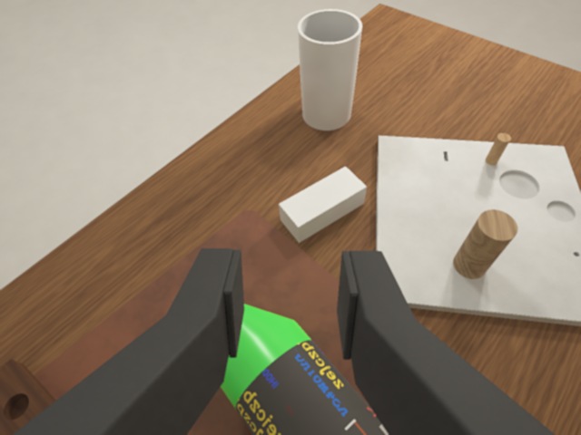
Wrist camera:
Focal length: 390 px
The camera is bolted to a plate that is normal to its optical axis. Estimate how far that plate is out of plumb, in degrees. About 55°.
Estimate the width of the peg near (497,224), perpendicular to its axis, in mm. About 27 mm.
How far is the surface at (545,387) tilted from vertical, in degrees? About 90°.
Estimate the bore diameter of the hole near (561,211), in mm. About 24 mm.
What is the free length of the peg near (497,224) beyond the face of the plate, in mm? About 63 mm.
